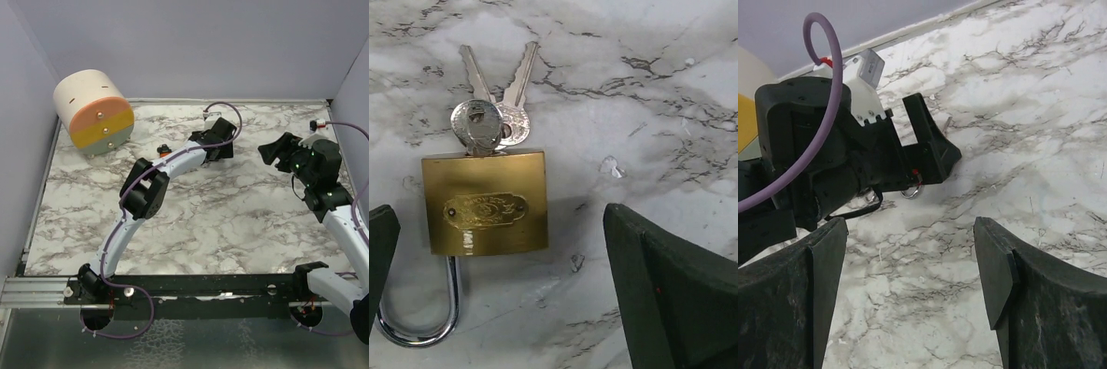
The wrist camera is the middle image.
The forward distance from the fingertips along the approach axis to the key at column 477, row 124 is 2.2 cm.
